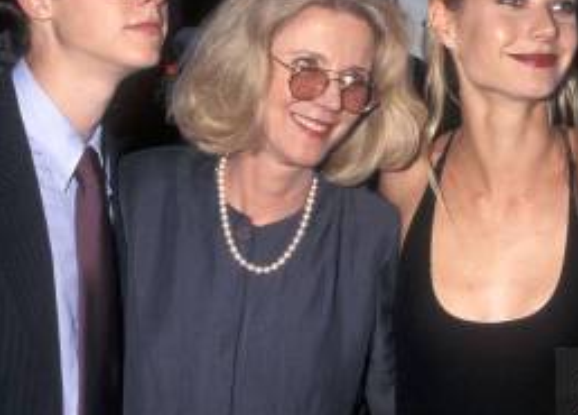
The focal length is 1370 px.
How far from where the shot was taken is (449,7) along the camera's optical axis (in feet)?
11.9

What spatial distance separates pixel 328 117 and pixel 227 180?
1.02 feet

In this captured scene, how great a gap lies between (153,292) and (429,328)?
2.20 feet

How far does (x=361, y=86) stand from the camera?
10.7ft

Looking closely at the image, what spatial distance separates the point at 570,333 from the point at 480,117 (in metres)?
0.68

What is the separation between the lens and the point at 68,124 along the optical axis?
3.06 m

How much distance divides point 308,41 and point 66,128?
2.03ft

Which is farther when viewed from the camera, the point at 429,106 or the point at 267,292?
the point at 429,106

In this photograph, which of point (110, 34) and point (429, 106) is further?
point (429, 106)

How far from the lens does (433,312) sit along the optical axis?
333 centimetres

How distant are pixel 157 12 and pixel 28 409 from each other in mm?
948

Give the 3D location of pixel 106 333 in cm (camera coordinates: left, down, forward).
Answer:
(38, 26, 292)

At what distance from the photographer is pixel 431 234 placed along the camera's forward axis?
3.48m

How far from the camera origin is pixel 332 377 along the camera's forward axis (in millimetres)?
3158

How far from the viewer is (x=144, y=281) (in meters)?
3.19

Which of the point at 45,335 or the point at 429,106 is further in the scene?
the point at 429,106

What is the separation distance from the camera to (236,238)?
10.6 feet

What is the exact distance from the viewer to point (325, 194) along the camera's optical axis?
340 cm

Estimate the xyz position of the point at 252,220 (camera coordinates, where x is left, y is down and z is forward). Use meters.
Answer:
(0.09, 0.03, 3.29)

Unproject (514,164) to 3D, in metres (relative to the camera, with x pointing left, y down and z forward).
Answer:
(-0.59, -0.11, 3.60)

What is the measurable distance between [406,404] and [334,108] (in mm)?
745
